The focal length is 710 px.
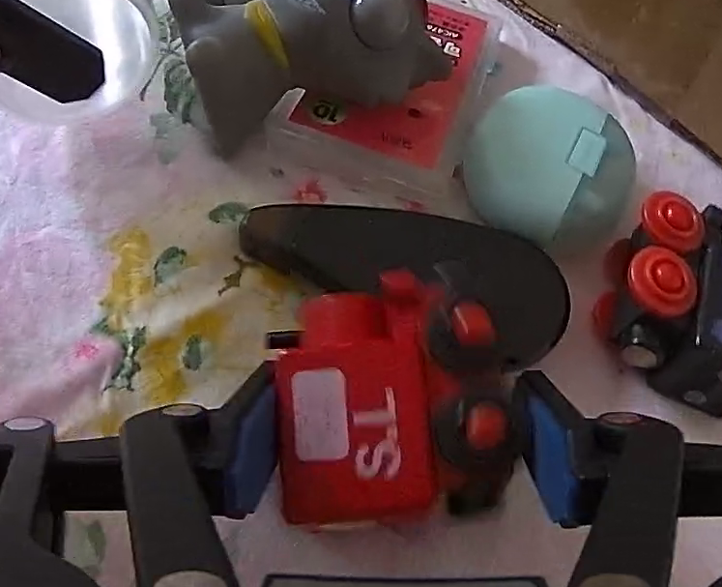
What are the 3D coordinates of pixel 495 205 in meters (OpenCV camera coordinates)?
(0.037, -0.024, 0.195)

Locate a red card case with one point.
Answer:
[400, 124]

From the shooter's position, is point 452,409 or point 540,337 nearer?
point 452,409

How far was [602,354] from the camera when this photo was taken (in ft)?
0.621

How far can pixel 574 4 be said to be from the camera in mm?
239

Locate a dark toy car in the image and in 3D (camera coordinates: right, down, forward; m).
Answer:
[696,315], at (0.085, 0.007, 0.169)

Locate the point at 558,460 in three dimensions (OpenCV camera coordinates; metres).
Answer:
(0.029, 0.025, 0.103)

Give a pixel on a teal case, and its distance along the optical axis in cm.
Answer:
(549,166), 19.4 cm

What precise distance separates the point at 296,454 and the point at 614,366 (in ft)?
0.336

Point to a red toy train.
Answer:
[382, 423]

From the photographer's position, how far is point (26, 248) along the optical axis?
183mm

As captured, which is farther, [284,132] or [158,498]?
[284,132]

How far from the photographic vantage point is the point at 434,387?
0.419ft

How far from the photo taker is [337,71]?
0.192 m

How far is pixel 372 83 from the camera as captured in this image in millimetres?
195

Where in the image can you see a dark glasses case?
[411, 257]

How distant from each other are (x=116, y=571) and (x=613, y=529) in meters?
0.117

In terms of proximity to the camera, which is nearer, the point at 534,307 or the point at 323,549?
the point at 323,549

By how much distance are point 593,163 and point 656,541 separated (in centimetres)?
14.9

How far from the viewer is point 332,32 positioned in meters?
0.185

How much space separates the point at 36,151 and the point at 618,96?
0.197m

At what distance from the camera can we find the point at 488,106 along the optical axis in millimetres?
228
